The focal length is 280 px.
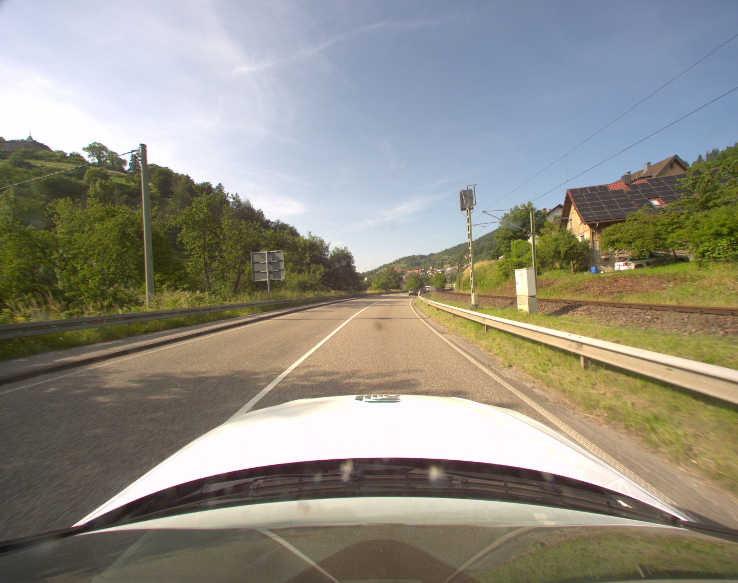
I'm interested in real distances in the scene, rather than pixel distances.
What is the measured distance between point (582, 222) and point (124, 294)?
132 feet

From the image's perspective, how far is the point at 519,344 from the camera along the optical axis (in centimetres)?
630

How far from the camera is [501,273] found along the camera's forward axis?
3629 cm

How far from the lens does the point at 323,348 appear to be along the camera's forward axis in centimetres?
736

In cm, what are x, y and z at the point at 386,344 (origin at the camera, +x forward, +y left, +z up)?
(781, -35, -153)

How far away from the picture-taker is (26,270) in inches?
809

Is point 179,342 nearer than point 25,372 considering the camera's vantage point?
No

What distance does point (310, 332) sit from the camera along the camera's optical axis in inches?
401

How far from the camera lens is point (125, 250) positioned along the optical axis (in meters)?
17.9

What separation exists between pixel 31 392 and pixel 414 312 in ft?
53.9

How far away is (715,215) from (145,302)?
29.8 metres

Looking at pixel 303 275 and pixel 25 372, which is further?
pixel 303 275

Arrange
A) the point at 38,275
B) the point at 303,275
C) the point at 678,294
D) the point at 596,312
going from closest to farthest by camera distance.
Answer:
1. the point at 596,312
2. the point at 678,294
3. the point at 38,275
4. the point at 303,275

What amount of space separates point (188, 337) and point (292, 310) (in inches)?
389

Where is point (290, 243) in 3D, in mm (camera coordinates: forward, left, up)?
(32898, 9984, 5497)

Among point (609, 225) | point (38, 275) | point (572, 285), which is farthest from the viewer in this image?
point (609, 225)

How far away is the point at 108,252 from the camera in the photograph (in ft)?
60.2

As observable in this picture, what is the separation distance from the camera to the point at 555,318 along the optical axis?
8.66 m

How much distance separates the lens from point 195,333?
9.12 metres

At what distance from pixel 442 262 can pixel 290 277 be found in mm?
32359

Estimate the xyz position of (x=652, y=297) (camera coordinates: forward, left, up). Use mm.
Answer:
(13186, -13296, -359)

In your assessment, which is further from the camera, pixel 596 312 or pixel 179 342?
pixel 596 312

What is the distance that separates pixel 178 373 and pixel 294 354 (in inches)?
91.8
